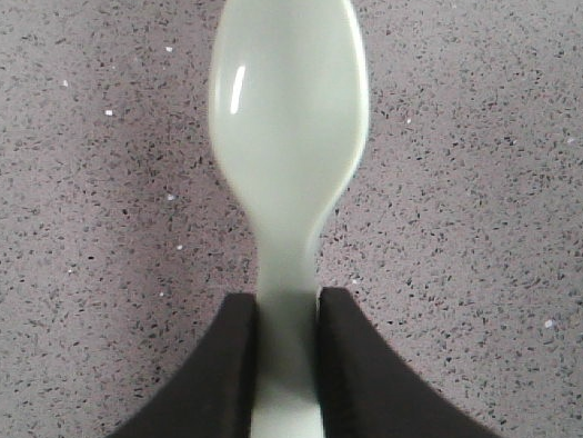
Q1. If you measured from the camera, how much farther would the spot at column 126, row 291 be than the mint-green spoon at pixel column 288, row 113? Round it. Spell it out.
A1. thirteen centimetres

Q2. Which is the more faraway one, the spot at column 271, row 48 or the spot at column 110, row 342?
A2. the spot at column 110, row 342

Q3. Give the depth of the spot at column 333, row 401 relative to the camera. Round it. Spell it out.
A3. ten centimetres

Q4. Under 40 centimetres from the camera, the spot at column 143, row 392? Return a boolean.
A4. true

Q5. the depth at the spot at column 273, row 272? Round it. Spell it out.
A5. eleven centimetres

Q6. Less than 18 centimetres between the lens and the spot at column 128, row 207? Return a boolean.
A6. false

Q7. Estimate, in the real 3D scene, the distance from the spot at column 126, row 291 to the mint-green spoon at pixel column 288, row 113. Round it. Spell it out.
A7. sixteen centimetres

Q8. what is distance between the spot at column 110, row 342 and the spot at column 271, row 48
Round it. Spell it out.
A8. eighteen centimetres

